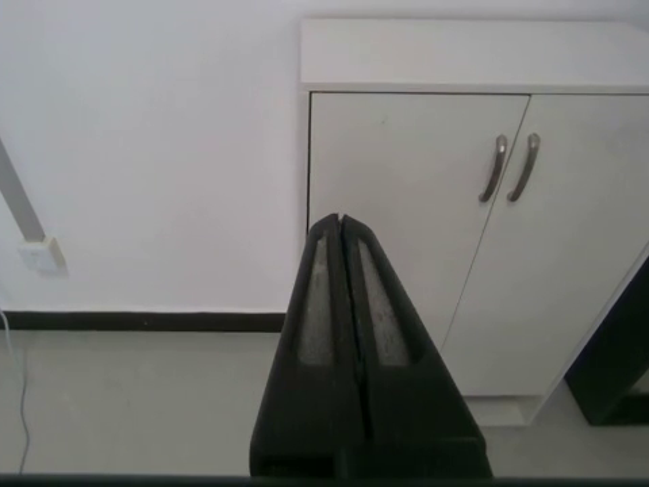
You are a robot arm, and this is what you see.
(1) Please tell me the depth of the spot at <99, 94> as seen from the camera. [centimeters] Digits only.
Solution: 72.1
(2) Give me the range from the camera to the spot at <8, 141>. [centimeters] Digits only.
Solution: 76.5
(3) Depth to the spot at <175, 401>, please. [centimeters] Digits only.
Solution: 98.8
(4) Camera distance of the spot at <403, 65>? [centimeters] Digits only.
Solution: 49.8
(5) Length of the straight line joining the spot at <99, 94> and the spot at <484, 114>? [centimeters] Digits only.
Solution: 60.6
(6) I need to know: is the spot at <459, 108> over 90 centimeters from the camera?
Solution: no
